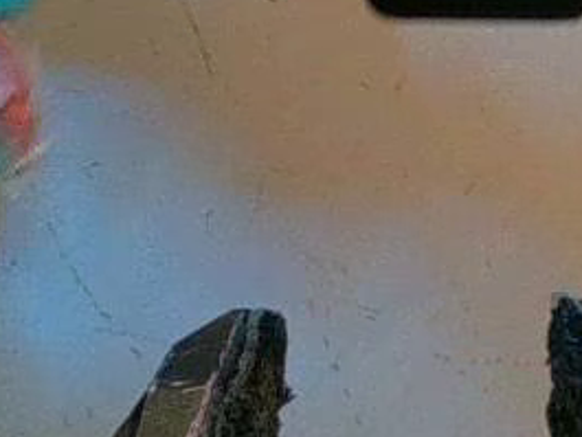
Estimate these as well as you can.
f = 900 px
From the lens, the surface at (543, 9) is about 4.5 in away.
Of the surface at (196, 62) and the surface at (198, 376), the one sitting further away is the surface at (196, 62).
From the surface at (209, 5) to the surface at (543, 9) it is 3.8 in.
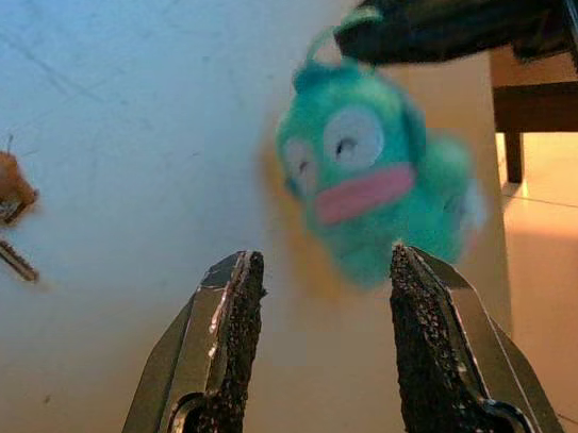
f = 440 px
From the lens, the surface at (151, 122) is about 7.3 in away.
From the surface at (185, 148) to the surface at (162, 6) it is 2.4 in.
